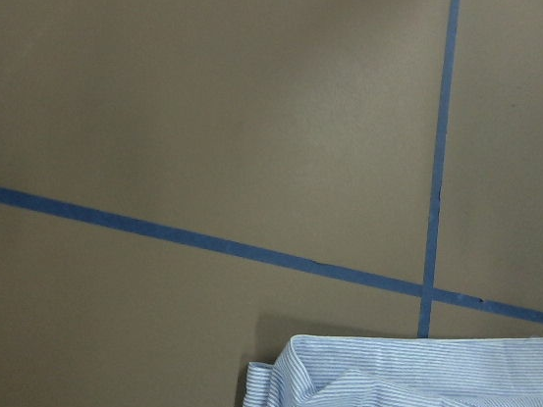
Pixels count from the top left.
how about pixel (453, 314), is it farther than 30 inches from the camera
No.
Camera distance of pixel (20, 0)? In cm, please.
32 centimetres.
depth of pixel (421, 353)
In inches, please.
14 inches.
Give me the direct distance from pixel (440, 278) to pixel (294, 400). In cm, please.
16 centimetres.
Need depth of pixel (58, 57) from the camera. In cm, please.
32 centimetres.
